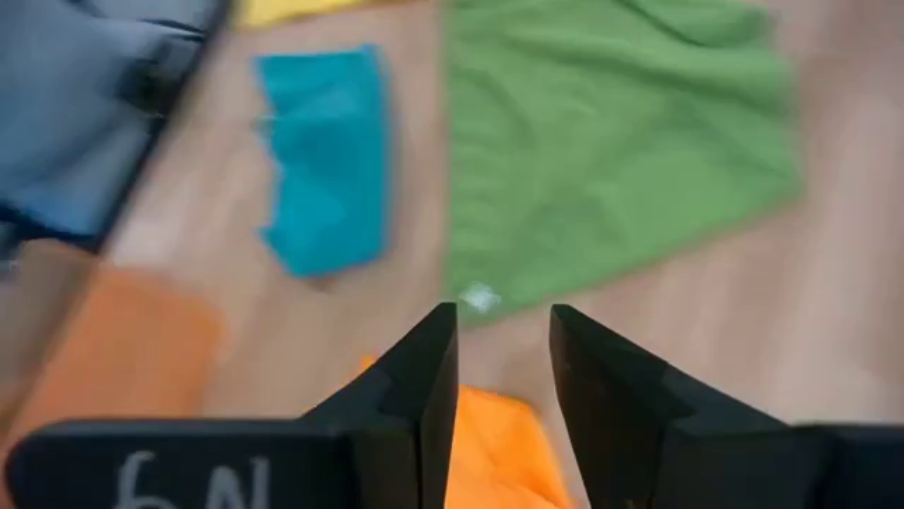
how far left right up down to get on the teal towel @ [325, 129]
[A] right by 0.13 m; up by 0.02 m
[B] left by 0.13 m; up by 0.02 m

B

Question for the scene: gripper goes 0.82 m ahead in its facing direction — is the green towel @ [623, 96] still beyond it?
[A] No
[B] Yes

A

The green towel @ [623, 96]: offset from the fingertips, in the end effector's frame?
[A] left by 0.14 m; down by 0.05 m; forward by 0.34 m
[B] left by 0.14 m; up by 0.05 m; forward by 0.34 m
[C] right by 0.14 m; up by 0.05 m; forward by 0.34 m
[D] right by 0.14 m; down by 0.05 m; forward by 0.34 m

C

